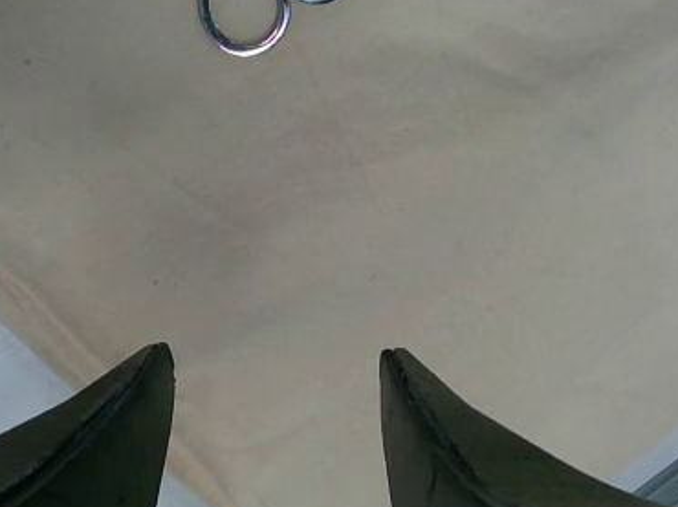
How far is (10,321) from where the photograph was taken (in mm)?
224

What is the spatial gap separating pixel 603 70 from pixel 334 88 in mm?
112

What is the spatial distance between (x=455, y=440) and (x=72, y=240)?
0.163 m

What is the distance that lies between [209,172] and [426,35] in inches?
3.37

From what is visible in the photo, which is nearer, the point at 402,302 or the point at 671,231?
the point at 402,302

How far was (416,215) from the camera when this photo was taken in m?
0.272

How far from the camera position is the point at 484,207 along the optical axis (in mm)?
284

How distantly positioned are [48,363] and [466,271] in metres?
0.162

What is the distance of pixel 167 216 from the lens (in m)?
0.231

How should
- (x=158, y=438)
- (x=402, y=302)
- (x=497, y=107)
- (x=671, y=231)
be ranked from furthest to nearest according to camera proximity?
(x=671, y=231) > (x=402, y=302) > (x=497, y=107) > (x=158, y=438)

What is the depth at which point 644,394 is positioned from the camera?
15.08 inches

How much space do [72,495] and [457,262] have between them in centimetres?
22.3

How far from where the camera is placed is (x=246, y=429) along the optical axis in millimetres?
281

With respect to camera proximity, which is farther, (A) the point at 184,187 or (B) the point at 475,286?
(B) the point at 475,286

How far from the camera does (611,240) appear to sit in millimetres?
321

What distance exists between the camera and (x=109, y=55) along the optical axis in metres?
0.204

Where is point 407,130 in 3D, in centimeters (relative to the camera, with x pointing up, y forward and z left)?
(4.3, 25.6, -2.4)

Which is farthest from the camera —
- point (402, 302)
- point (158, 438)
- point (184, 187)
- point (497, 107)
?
point (402, 302)

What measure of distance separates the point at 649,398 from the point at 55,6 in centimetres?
34.2

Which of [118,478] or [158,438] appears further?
[158,438]

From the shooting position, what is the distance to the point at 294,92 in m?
0.233

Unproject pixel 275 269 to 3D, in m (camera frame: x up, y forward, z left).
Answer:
(-0.006, 0.257, 0.023)

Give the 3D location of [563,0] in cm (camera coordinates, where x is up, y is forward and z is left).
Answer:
(8.9, 26.1, -7.9)
